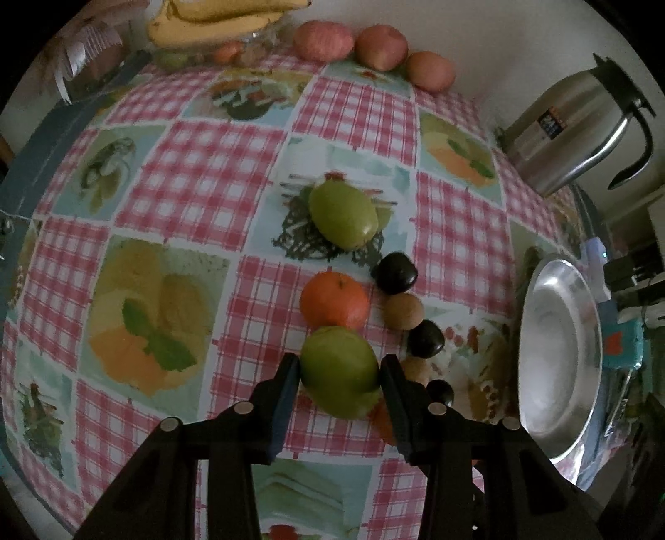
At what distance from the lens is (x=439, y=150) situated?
0.744 feet

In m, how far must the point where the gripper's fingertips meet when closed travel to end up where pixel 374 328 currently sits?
0.049

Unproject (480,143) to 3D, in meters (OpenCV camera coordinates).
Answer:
(0.189, -0.196, 0.255)

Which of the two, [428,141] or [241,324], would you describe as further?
[428,141]

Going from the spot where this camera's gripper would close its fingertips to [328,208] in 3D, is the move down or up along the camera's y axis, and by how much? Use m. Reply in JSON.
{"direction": "up", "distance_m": 0.086}

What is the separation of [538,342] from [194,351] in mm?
314

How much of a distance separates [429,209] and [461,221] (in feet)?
0.120

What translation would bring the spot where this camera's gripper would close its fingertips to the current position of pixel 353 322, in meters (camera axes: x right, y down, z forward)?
(0.010, -0.018, 0.009)

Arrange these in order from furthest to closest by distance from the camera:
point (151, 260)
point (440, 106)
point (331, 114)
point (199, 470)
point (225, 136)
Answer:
point (440, 106) > point (331, 114) > point (225, 136) > point (151, 260) > point (199, 470)

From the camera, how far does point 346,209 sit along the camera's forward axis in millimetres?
150

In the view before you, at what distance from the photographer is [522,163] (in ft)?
0.840

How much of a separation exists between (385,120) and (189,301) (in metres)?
0.247

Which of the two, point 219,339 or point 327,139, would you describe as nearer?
point 219,339

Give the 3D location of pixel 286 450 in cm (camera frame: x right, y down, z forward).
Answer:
(-3.3, 10.2, 13.9)

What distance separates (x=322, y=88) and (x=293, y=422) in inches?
12.43

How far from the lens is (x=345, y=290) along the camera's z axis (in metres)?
0.139

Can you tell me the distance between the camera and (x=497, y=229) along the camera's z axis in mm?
222

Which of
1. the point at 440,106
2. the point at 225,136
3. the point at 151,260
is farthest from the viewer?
the point at 440,106

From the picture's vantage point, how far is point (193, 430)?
0.064 m

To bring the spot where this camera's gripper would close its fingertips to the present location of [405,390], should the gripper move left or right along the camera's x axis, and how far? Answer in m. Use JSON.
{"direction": "right", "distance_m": 0.025}

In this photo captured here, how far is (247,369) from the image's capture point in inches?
5.80

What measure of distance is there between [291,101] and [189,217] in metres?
0.157

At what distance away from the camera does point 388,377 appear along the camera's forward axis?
98mm

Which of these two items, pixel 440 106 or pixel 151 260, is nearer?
pixel 151 260

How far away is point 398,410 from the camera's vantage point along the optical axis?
0.267 feet

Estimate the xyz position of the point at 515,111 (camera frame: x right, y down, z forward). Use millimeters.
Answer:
(319, -324, 284)
